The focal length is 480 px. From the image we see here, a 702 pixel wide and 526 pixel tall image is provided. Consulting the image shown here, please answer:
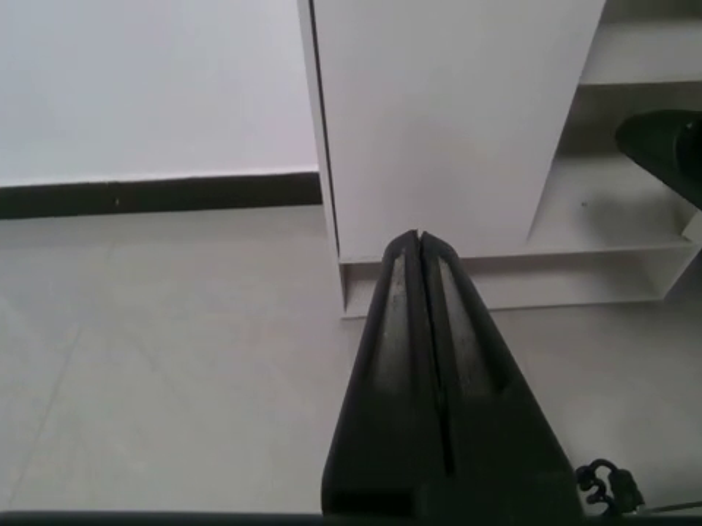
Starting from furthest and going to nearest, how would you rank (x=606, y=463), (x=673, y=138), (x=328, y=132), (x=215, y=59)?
1. (x=215, y=59)
2. (x=606, y=463)
3. (x=328, y=132)
4. (x=673, y=138)

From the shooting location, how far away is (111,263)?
2.165ft

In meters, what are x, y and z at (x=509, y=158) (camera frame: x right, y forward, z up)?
(0.137, 0.405, 0.091)

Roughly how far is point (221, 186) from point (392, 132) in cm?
36.6

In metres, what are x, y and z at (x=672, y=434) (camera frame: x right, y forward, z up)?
(0.350, 0.491, -0.187)

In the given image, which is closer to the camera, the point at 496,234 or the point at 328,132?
the point at 328,132

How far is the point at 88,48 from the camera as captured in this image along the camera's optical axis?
1.813 ft

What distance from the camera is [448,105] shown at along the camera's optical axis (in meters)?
0.366

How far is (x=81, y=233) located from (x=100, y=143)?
0.137 m

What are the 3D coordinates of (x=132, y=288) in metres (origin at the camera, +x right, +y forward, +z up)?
(-0.283, 0.634, -0.033)

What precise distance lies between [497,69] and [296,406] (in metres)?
0.392

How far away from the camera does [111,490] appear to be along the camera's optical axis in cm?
48.6

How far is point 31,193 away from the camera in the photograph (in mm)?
683

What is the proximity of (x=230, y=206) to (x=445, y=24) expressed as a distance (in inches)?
17.95

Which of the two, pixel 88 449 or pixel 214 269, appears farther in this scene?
pixel 214 269

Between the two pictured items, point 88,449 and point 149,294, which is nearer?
point 88,449

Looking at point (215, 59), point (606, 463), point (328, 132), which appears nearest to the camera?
point (328, 132)

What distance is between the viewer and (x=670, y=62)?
42.6 cm

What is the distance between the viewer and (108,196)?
2.253 feet

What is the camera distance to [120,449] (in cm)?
51.0

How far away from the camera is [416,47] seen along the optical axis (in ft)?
1.090

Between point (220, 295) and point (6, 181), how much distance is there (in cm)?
34.5

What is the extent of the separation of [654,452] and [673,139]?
0.364 meters
